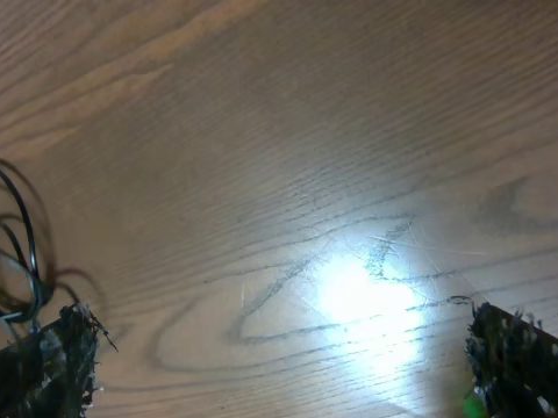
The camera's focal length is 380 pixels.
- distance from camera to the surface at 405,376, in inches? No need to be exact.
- 12 inches
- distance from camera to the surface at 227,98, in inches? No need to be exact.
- 11 inches
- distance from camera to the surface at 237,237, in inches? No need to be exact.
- 12 inches
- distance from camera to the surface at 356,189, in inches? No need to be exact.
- 11 inches
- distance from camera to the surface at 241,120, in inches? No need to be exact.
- 11 inches
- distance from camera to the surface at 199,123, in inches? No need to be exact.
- 12 inches
